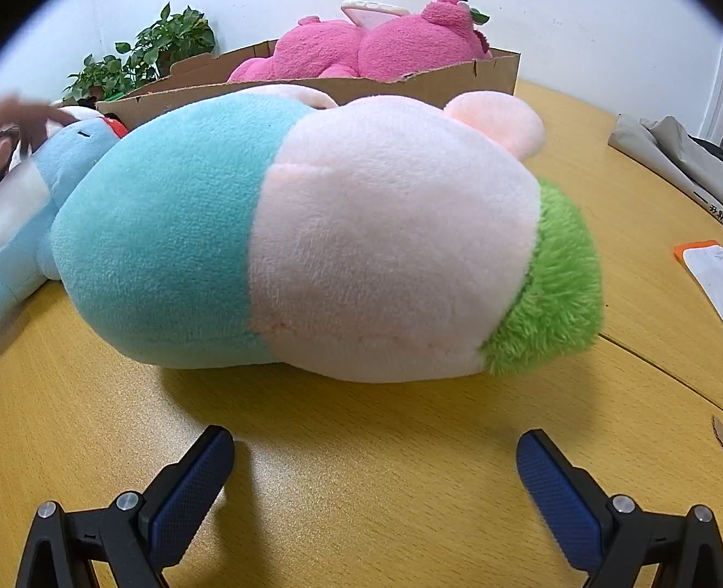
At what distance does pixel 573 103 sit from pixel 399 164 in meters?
0.744

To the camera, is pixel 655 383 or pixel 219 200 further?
pixel 655 383

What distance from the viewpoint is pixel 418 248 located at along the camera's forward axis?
0.073 metres

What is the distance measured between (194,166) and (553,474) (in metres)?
0.124

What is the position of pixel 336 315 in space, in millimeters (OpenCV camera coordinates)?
(-6, 5, 81)

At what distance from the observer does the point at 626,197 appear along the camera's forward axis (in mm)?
246

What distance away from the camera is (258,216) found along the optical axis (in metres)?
0.073

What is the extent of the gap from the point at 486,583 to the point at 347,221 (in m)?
0.119

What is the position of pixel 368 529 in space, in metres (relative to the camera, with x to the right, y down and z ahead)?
(0.002, 0.077, 0.092)

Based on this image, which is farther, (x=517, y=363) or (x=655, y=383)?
(x=655, y=383)

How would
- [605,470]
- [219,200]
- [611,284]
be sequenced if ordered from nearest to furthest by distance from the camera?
[219,200] < [605,470] < [611,284]

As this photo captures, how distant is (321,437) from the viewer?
0.115m

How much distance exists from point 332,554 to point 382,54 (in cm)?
39.1

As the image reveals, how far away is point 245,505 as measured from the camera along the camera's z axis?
3.83 inches

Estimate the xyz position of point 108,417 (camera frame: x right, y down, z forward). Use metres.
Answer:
(-0.121, 0.054, 0.118)

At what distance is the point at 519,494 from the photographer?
9.6 centimetres

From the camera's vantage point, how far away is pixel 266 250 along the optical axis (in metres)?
0.075

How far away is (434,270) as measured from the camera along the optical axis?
7.5 centimetres

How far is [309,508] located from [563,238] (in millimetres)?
116

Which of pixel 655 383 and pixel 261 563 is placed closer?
pixel 261 563

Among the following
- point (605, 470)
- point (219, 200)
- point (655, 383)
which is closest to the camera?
point (219, 200)

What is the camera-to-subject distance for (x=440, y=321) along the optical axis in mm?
81

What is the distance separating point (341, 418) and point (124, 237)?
0.096 metres
